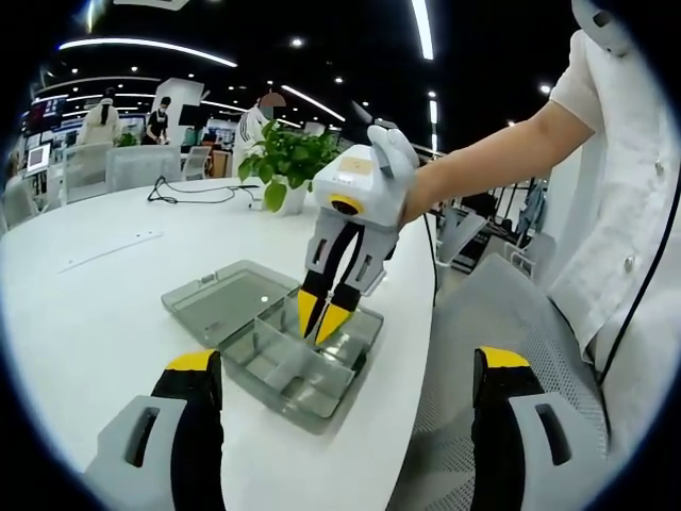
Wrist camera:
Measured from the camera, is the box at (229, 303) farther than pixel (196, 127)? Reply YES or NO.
NO

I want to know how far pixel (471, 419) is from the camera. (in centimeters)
about 15.3 cm

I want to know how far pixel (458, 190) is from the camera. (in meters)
about 0.242 m

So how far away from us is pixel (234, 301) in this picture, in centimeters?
about 25.4 cm

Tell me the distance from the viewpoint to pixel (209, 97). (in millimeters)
about 3500 mm

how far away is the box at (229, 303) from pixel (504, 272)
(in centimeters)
about 39.6 cm

